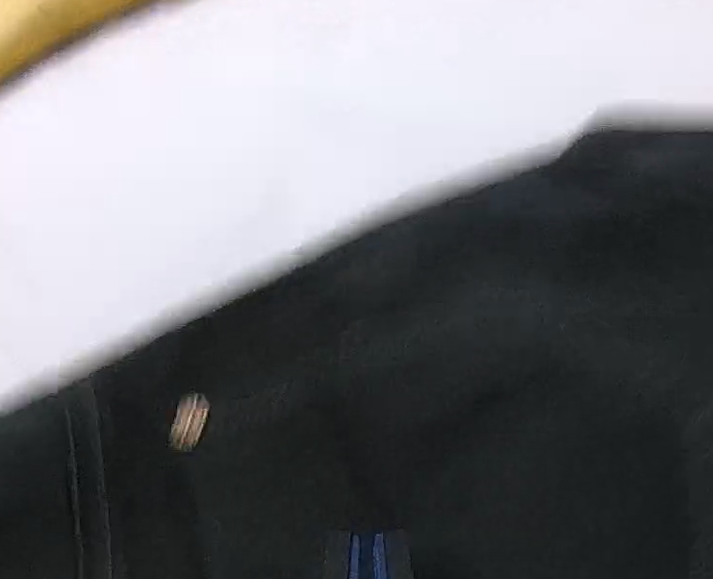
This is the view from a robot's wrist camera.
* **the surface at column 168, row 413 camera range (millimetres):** 193
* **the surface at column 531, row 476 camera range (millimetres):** 154
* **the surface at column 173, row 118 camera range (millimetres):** 446
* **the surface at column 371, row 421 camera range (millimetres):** 173
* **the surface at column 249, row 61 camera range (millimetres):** 499
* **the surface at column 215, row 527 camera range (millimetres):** 162
